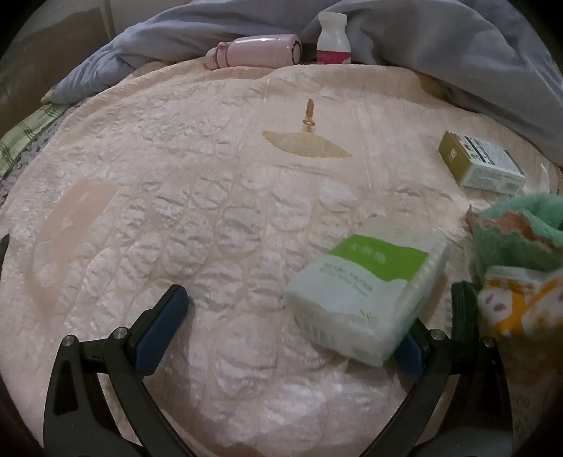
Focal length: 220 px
How far off is the spot at pixel (320, 81) from whoever took this picture (centimeters)? -> 20.0 cm
The spot at pixel (98, 223) is how far from the camera (centimeters)? -> 11.4 cm
How much farther than the spot at pixel (183, 372) is the spot at pixel (331, 227) from the camera (centimeters)? -> 4.0 cm
depth from camera for the spot at pixel (213, 343)
[centimeters] -> 8.1 cm
Depth reading at the spot at pixel (331, 242) (centimeters)? -> 10.7 cm
In this picture, how far from the camera is the spot at pixel (441, 184) (centimeters)? -> 13.1 cm
